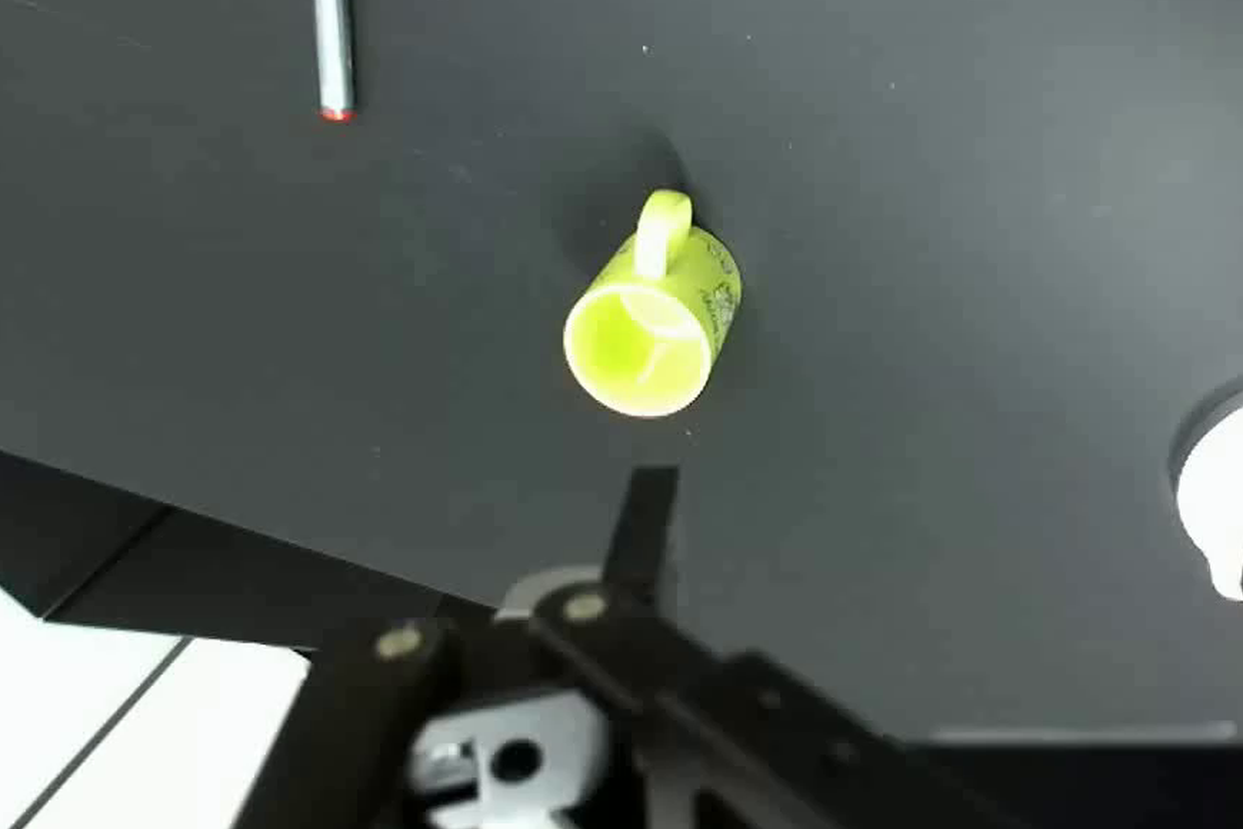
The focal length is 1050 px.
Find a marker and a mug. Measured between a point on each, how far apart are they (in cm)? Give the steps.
Marker: pixel (340, 82), depth ~ 63.9 cm
Mug: pixel (670, 296), depth ~ 58.5 cm
Offset across the image ~ 24.6 cm
Depth offset = 63.9 - 58.5 = 5.4 cm
Total distance = sqrt(offset across the image**2 + depth offset**2) = sqrt(24.6**2 + 5.4**2) = 25.2 cm
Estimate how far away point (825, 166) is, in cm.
62.7
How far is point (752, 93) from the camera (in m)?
0.610
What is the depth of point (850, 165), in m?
0.623
